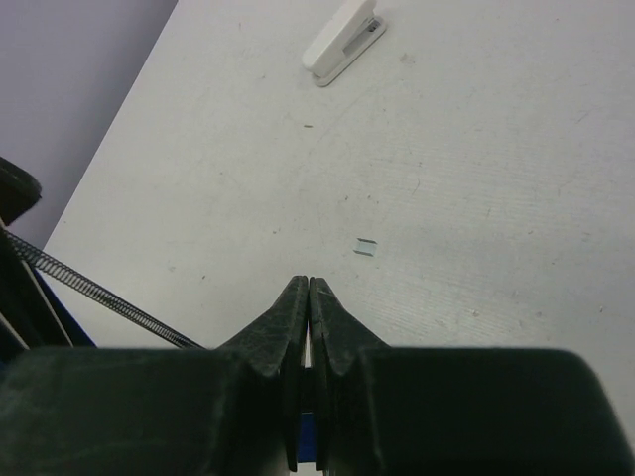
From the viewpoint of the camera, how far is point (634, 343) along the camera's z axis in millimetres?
252

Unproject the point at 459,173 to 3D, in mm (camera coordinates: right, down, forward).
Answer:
(129, -57, 348)

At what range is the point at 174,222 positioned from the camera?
19.28 inches

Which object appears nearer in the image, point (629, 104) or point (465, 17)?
point (629, 104)

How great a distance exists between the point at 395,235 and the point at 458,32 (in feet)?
0.762

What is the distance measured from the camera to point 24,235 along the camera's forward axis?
0.620 meters

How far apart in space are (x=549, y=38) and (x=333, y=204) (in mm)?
252

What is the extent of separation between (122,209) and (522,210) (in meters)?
0.497

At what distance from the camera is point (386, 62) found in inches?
17.02

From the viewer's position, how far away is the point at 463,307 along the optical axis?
0.305 meters

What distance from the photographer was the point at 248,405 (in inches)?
1.55

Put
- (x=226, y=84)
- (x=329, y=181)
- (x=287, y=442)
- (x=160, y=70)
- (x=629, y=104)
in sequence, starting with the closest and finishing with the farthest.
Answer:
1. (x=287, y=442)
2. (x=629, y=104)
3. (x=329, y=181)
4. (x=226, y=84)
5. (x=160, y=70)

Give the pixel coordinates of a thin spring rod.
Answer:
[99, 293]

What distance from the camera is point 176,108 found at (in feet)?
1.901

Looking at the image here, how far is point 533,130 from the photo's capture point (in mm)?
332

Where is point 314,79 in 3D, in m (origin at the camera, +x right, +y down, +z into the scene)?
(-0.002, -0.187, 0.464)

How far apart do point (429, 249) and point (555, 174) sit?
0.380 feet

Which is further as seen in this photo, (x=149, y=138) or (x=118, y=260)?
(x=149, y=138)
